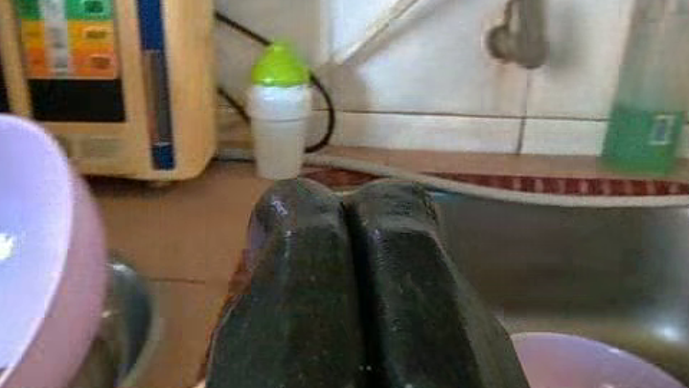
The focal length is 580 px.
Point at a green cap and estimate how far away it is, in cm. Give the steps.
Location: (280, 65)
Edge pixels: (256, 64), (306, 64)
Size in pixels = 306 - 256 = 50 px
Actual size: about 4.1 cm
Distance from the camera = focal length * actual size / size in pixels = 580 * 4.1 / 50 = 47.6 cm
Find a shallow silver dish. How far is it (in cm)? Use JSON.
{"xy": [118, 359], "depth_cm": 24.1}
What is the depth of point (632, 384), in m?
0.416
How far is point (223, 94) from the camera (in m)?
0.557
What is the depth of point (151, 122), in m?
0.410
